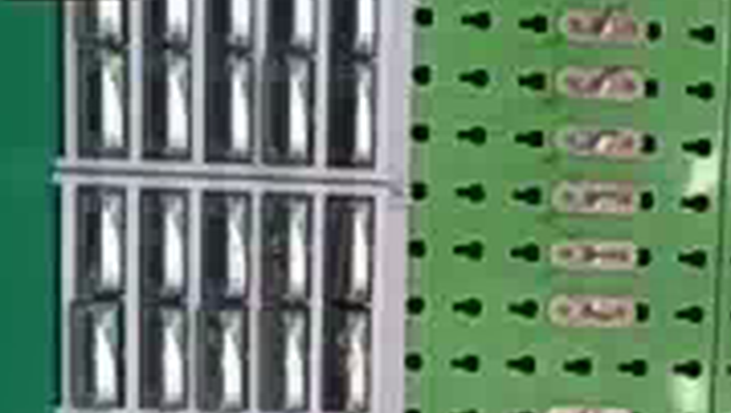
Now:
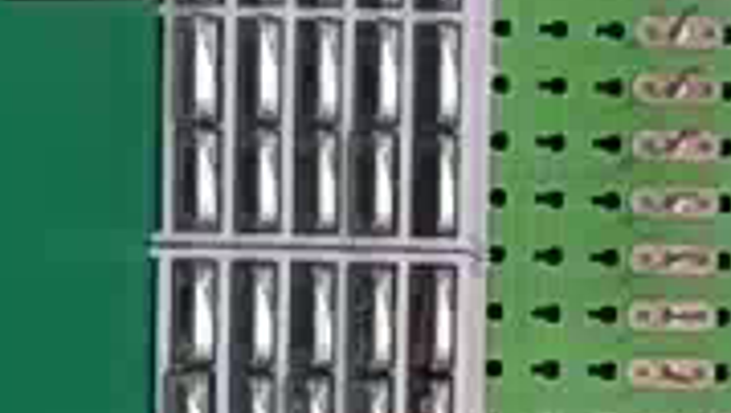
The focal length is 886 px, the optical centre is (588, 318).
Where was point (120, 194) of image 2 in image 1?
[18, 115]
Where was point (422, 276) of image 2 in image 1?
[339, 208]
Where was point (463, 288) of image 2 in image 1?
[380, 221]
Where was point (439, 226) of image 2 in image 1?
[355, 157]
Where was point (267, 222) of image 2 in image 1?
[177, 149]
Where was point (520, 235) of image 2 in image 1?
[442, 171]
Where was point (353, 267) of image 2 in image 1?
[267, 197]
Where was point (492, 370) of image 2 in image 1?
[413, 307]
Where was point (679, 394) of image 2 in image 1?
[601, 332]
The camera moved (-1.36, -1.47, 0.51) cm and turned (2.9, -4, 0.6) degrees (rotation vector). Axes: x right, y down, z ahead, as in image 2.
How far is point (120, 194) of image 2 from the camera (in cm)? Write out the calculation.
In image 1: (18, 115)
Lens distortion: too large to triangulate
Depth by eye ≈ 57.5 cm
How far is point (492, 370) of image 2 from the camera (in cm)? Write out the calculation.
In image 1: (413, 307)
Lens distortion: small
Corrected for the turn = (413, 307) rotated by (-2.9, 4, -0.6) degrees = (477, 353)
Shift in y = 353 − 370 = -17 px
Pixels from centre = 353 − 318 = 35 px
Depth = (focal length × move down − pixels from centre × move ahead) ÷ shift = (886 × (-1.47) − 35 × 0.51) ÷ (-17) = (-1302.42 − 17.85) ÷ (-17) = -1320.27 ÷ (-17) = 77.7 cm
